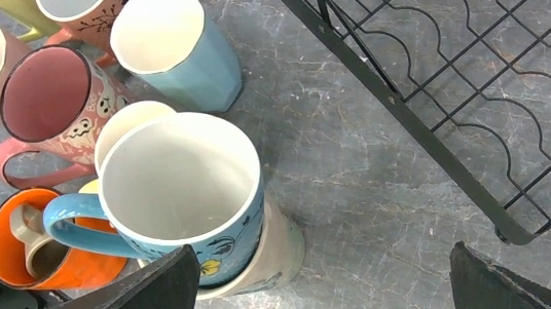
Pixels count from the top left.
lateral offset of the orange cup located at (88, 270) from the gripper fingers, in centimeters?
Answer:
It comes to 21.2 cm to the left.
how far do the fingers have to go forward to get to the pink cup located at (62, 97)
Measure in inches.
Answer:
The pink cup located at (62, 97): 8.4 in.
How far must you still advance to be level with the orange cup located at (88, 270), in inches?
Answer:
4.9 in from the fingertips.
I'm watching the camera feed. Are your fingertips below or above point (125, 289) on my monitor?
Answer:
The fingertips appear above point (125, 289) in the photo.
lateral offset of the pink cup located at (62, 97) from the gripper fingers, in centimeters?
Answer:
About 21.4 cm to the left, I think.
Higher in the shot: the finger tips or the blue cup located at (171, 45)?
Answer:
The blue cup located at (171, 45) is higher in the shot.
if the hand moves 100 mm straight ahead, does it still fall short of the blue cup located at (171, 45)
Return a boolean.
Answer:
true
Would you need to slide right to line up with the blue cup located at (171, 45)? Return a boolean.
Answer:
false
